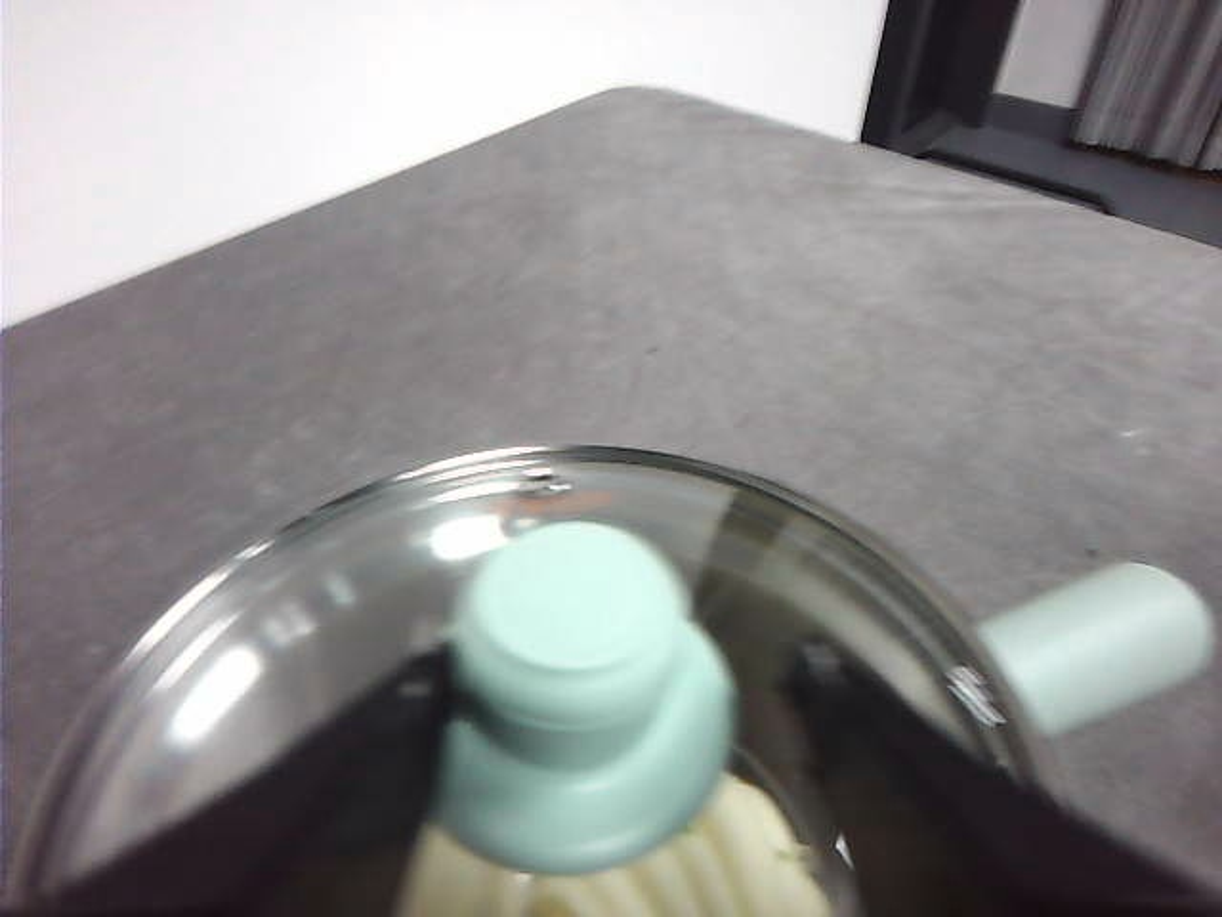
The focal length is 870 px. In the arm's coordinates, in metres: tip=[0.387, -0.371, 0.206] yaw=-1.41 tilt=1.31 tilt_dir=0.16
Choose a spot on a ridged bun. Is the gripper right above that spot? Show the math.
Ridged bun: pixel (631, 885)
Going straight down, the gripper lands at: (632, 668)
Gap right in the picture ≈ -0.001 m
Gap up in the picture ≈ -0.006 m
Picture right, in the arm's axes = (cos(yaw), sin(yaw)) = (cos(-1.41), sin(-1.41)) = (0.160, -0.987)
Picture up, in the arm's axes = (-sin(yaw), cos(yaw)) = (0.987, 0.160)
Move = gap right × picture right + gap up × picture up = -0.001 × (0.160, -0.987) + (-0.006) × (0.987, 0.160) = (-0.006, 0.000) m
New position = tip + move = (0.387, -0.371) + (-0.006, 0.000) = (0.381, -0.371) m
Length of the move = √((-0.006)² + 0.000²) = 0.006 m
Lined up (within 0.02 m)? 0.006 < 0.02, so yes
